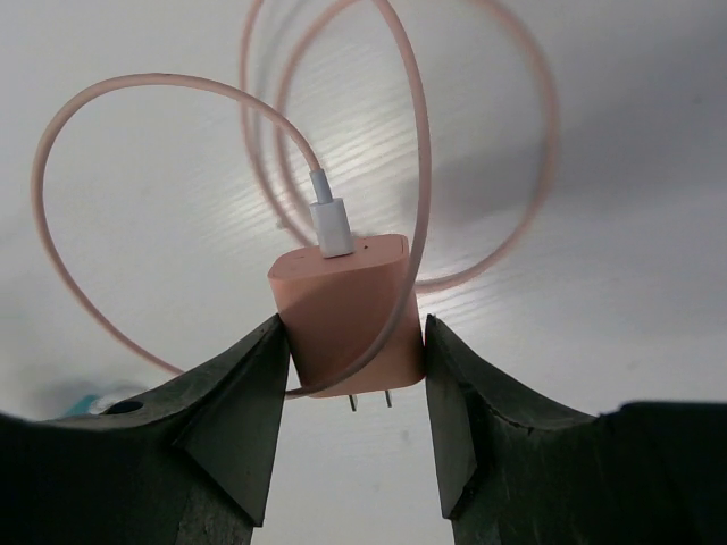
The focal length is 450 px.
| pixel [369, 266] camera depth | 12.4 centimetres. |
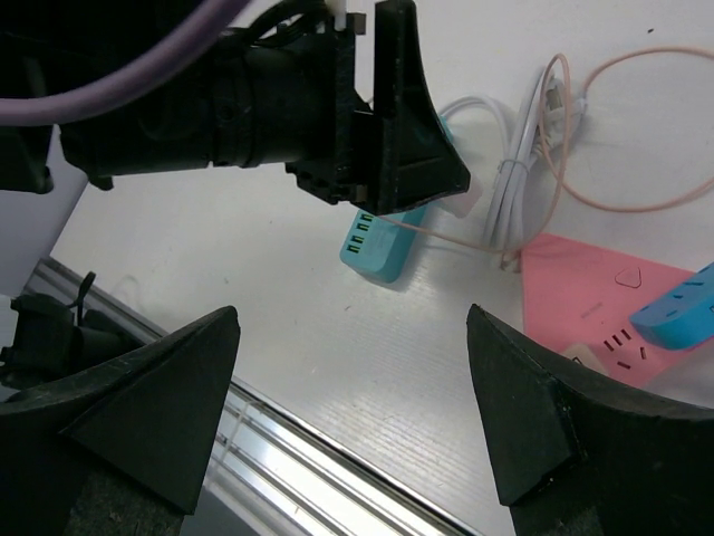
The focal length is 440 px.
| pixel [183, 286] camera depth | 52.8 centimetres. |
